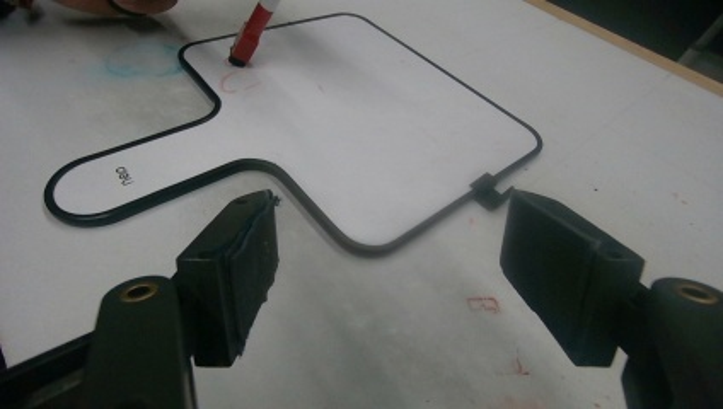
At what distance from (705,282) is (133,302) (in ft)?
0.805

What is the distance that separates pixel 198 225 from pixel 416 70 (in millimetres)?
190

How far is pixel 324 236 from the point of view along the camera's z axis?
169mm

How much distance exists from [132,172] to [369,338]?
132mm

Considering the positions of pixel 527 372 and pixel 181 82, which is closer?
pixel 527 372

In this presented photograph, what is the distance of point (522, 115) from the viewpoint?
26.2cm

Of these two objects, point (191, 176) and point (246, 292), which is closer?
point (246, 292)

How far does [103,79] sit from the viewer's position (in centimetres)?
22.1

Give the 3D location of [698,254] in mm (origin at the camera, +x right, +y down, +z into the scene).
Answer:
(180, 27, 197)

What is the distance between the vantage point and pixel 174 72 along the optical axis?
235mm

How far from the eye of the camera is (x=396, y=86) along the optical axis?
0.833 feet

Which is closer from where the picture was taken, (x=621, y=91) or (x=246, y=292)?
(x=246, y=292)

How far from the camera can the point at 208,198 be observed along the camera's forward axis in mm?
174

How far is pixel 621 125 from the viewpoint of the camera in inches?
10.71

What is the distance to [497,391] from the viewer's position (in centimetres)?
13.6

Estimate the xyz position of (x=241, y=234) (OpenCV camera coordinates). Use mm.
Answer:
(-24, 6, 76)

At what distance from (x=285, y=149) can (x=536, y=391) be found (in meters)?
0.157

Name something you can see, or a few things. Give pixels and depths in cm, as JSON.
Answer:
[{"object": "small black clip", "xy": [490, 191], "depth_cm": 20.0}, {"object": "faint red curved stroke", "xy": [222, 84], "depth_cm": 22.7}]
